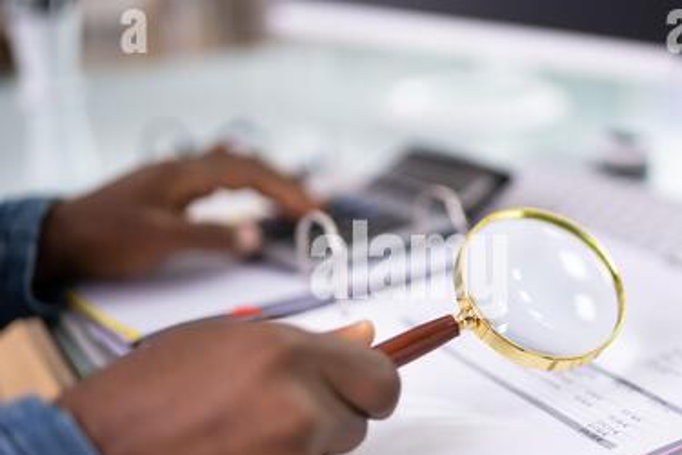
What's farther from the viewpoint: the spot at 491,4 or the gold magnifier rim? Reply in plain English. Checking the spot at 491,4 against the gold magnifier rim, the farther from the camera turns out to be the spot at 491,4.
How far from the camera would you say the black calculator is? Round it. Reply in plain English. The depth of the black calculator is 84 cm.
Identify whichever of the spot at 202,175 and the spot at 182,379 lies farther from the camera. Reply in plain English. Ranking the spot at 202,175 and the spot at 182,379 by depth, the farther comes out as the spot at 202,175.
